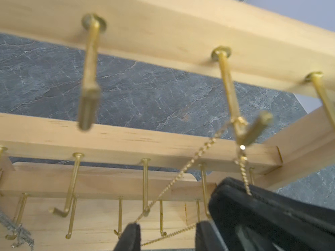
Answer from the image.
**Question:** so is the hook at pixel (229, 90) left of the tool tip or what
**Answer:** No

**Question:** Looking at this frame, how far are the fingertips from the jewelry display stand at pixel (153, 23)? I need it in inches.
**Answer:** 3.1 in

